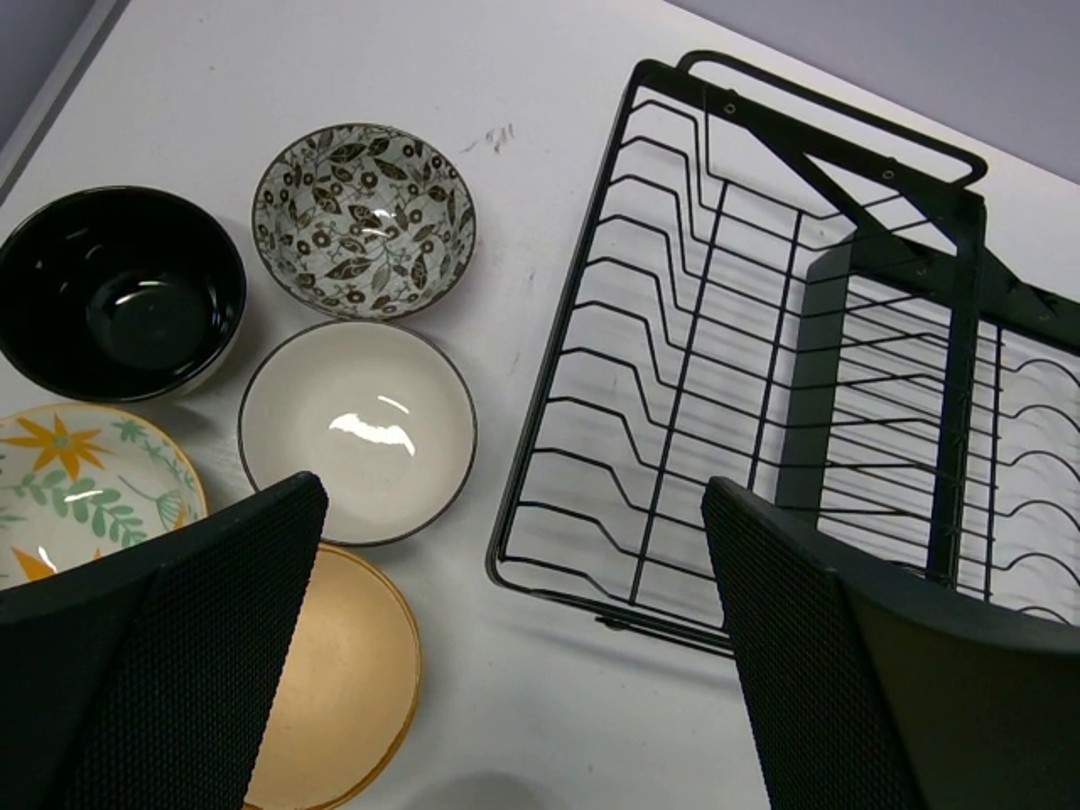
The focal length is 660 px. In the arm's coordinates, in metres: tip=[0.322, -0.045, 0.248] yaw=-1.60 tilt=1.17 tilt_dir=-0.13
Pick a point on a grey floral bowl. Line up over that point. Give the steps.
Grey floral bowl: pixel (361, 211)
Where the gripper would land: (433, 550)
Error right in the picture ≈ -0.055 m
Error up in the picture ≈ 0.201 m
Picture right, in the arm's axes = (cos(yaw), sin(yaw)) = (cos(-1.60), sin(-1.60)) = (-0.029, -1.000)
Picture up, in the arm's axes = (-sin(yaw), cos(yaw)) = (1.000, -0.029)
Move = error right * picture right + error up * picture up = -0.055 * (-0.029, -1.000) + 0.201 * (1.000, -0.029) = (0.203, 0.049) m
Goal = tip + move = (0.322, -0.045) + (0.203, 0.049) = (0.525, 0.004) m
Distance to move = sqrt(0.203^2 + 0.049^2) = 0.209 m
Lined up to begin with (within 0.02 m)? 0.209 >= 0.02, so no
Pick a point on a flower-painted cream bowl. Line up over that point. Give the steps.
Flower-painted cream bowl: pixel (95, 481)
Where the gripper would land: (433, 550)
Error right in the picture ≈ -0.176 m
Error up in the picture ≈ 0.030 m
Picture right, in the arm's axes = (cos(yaw), sin(yaw)) = (cos(-1.60), sin(-1.60)) = (-0.029, -1.000)
Picture up, in the arm's axes = (-sin(yaw), cos(yaw)) = (1.000, -0.029)
Move = error right * picture right + error up * picture up = -0.176 * (-0.029, -1.000) + 0.030 * (1.000, -0.029) = (0.035, 0.175) m
Goal = tip + move = (0.322, -0.045) + (0.035, 0.175) = (0.357, 0.130) m
Distance to move = sqrt(0.035^2 + 0.175^2) = 0.178 m
Lined up to begin with (within 0.02 m)? 0.178 >= 0.02, so no
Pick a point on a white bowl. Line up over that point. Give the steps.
White bowl: pixel (358, 404)
Where the gripper would land: (433, 550)
Error right in the picture ≈ -0.046 m
Error up in the picture ≈ 0.078 m
Picture right, in the arm's axes = (cos(yaw), sin(yaw)) = (cos(-1.60), sin(-1.60)) = (-0.029, -1.000)
Picture up, in the arm's axes = (-sin(yaw), cos(yaw)) = (1.000, -0.029)
Move = error right * picture right + error up * picture up = -0.046 * (-0.029, -1.000) + 0.078 * (1.000, -0.029) = (0.079, 0.044) m
Goal = tip + move = (0.322, -0.045) + (0.079, 0.044) = (0.401, -0.001) m
Distance to move = sqrt(0.079^2 + 0.044^2) = 0.090 m
Lined up to begin with (within 0.02 m)? 0.090 >= 0.02, so no
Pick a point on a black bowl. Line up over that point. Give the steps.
Black bowl: pixel (122, 279)
Where the gripper would land: (433, 550)
Error right in the picture ≈ -0.177 m
Error up in the picture ≈ 0.139 m
Picture right, in the arm's axes = (cos(yaw), sin(yaw)) = (cos(-1.60), sin(-1.60)) = (-0.029, -1.000)
Picture up, in the arm's axes = (-sin(yaw), cos(yaw)) = (1.000, -0.029)
Move = error right * picture right + error up * picture up = -0.177 * (-0.029, -1.000) + 0.139 * (1.000, -0.029) = (0.144, 0.173) m
Goal = tip + move = (0.322, -0.045) + (0.144, 0.173) = (0.466, 0.128) m
Distance to move = sqrt(0.144^2 + 0.173^2) = 0.225 m
Lined up to begin with (within 0.02 m)? 0.225 >= 0.02, so no
